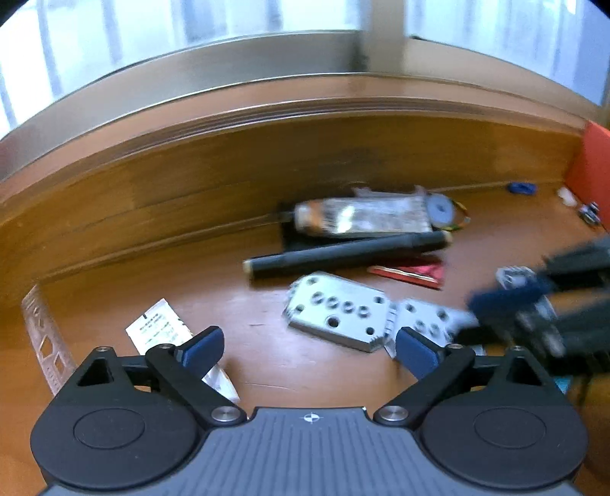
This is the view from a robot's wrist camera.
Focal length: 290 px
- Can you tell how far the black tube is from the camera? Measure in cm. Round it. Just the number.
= 19
